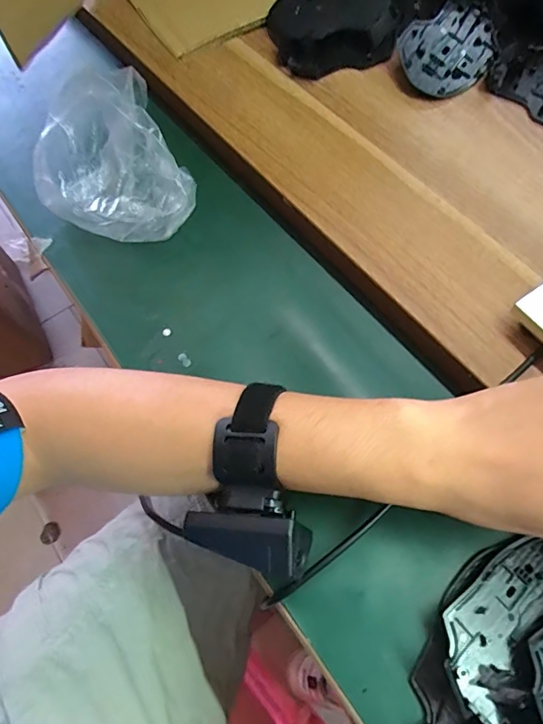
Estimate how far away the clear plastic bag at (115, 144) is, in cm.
39.0
